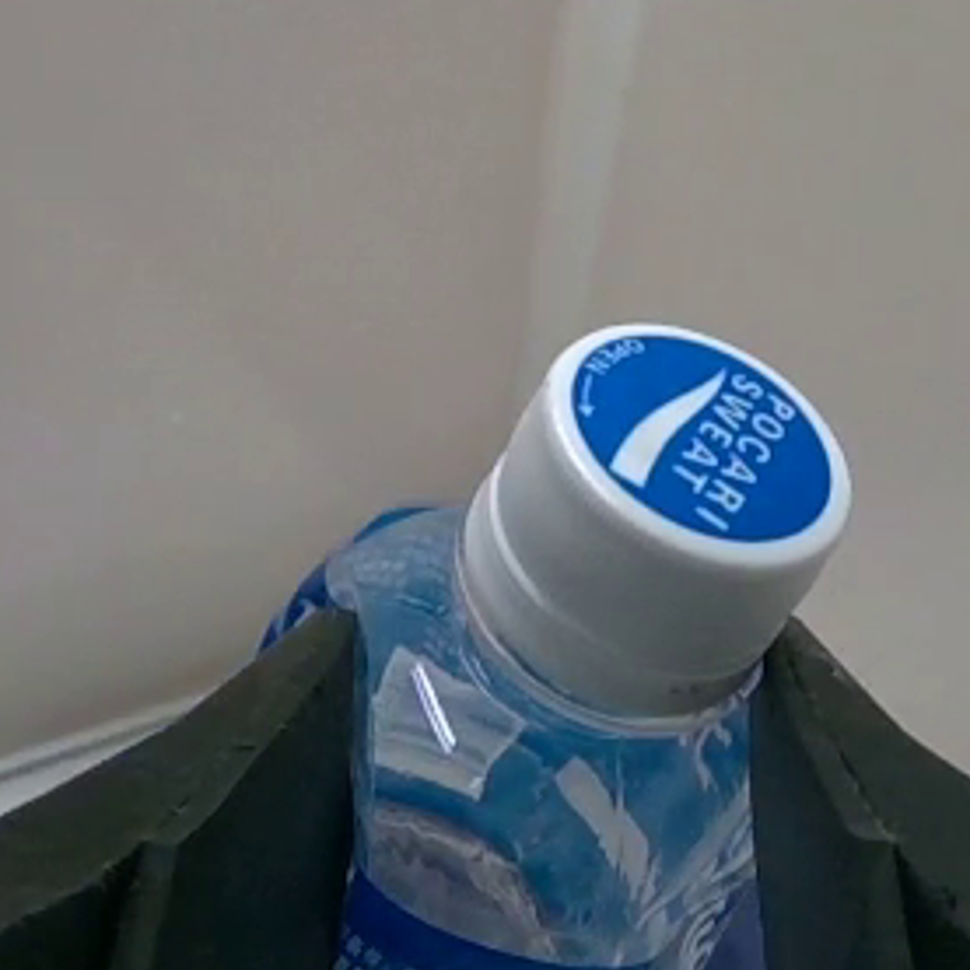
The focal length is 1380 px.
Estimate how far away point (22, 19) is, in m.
0.56
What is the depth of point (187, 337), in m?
0.69
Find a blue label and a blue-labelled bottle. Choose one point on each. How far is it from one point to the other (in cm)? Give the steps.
Blue label: at (684, 425), depth ≈ 12.8 cm
Blue-labelled bottle: at (565, 635), depth ≈ 13.0 cm
Gap across the image ≈ 2.3 cm
Depth gap = 13.0 - 12.8 = 0.2 cm
Distance = √(gap across the image² + depth gap²) = √(2.3² + 0.2²) = 2.3 cm
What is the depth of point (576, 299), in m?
0.82
